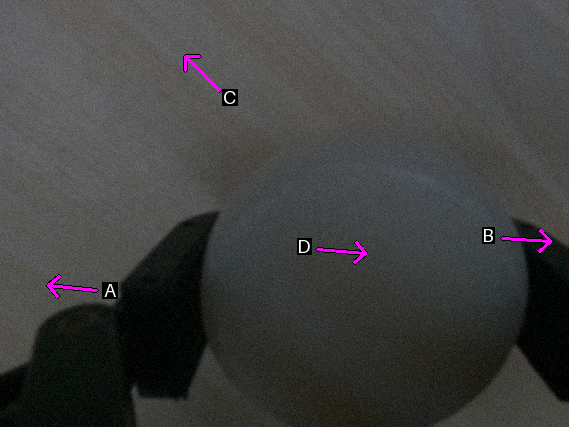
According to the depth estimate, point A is 13.3 centimetres from the camera.
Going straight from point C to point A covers 8.7 centimetres.
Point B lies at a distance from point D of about 4.2 centimetres.
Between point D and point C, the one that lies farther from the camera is point C.
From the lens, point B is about 7.6 centimetres away.
